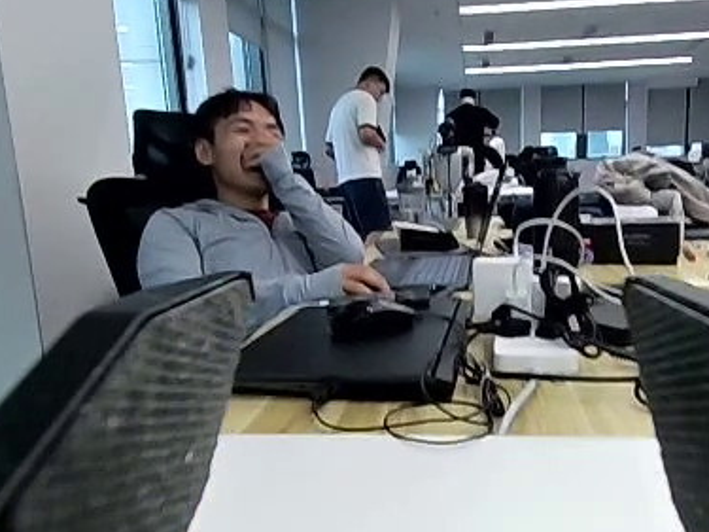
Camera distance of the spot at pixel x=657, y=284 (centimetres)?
8.0 centimetres.
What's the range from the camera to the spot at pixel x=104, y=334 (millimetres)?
70 millimetres.
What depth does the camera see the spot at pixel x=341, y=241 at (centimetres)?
115.7 centimetres.
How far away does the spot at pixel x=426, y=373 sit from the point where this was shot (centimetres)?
58.2 centimetres.
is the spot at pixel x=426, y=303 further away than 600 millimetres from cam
Yes.
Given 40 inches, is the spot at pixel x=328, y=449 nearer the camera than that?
Yes.
